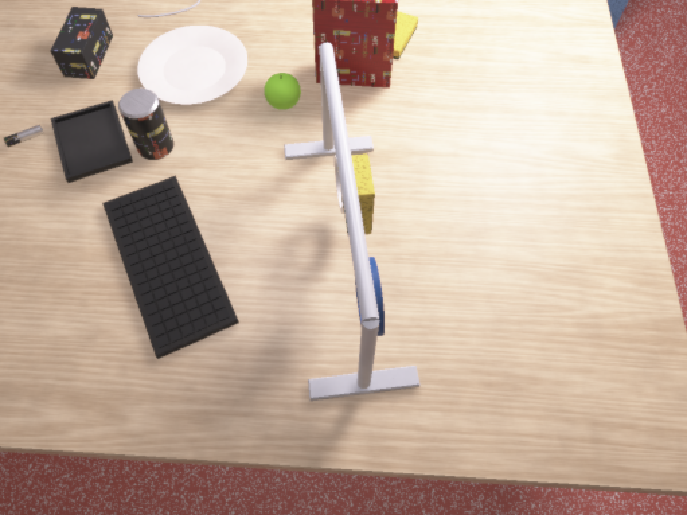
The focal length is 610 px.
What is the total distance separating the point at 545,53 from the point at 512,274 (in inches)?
20.44

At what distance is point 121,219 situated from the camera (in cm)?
101.8

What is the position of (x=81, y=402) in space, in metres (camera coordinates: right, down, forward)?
(-0.377, 0.208, 0.895)

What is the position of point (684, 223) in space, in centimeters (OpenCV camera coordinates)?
(107.9, -10.7, 194.0)

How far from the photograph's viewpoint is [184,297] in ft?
3.127

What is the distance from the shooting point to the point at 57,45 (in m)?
1.135

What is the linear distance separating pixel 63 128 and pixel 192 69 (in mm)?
267

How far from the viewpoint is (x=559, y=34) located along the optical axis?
1252 mm

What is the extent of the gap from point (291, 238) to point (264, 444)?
329 millimetres

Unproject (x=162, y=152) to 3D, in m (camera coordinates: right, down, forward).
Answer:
(-0.323, -0.186, 1.081)

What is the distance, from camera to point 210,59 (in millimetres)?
1208

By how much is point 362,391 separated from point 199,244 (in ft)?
1.164

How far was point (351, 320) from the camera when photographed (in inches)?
37.61

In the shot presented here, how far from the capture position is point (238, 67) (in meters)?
1.184

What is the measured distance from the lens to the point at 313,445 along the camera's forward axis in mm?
869

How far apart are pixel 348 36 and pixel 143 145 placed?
0.409 m

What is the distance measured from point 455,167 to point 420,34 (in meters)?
0.343

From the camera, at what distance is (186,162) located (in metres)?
1.095
